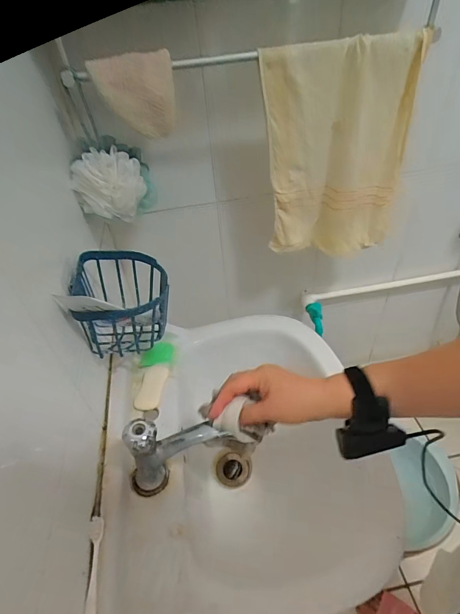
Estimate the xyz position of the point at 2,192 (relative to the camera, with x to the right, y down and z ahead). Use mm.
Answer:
(-434, -218, 665)

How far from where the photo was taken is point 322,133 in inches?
25.19

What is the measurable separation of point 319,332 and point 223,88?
61.2 centimetres

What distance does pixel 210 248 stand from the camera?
89.0 centimetres

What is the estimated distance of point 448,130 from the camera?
2.482ft

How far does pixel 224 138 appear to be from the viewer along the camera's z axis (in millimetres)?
711

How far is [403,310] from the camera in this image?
1219 mm

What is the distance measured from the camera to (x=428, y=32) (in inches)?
20.63

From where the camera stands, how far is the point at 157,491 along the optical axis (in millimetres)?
467

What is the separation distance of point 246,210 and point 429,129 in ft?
1.347

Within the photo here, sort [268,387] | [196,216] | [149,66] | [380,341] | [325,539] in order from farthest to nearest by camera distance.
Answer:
[380,341] → [196,216] → [149,66] → [325,539] → [268,387]

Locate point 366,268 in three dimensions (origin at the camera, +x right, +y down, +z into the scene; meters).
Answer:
(0.399, -0.111, 1.019)

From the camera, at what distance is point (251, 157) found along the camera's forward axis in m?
0.745

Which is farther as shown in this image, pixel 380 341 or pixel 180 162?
pixel 380 341

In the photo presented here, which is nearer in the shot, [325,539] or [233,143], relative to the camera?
[325,539]

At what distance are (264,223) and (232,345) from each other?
342 mm

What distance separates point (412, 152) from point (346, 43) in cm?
33.5

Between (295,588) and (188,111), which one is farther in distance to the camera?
(188,111)

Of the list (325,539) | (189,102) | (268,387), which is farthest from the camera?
(189,102)

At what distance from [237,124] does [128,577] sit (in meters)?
0.722

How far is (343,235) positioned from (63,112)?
0.570 m

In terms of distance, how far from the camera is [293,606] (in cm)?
38.3

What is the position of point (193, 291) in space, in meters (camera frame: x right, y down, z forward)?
(-0.101, -0.043, 0.975)
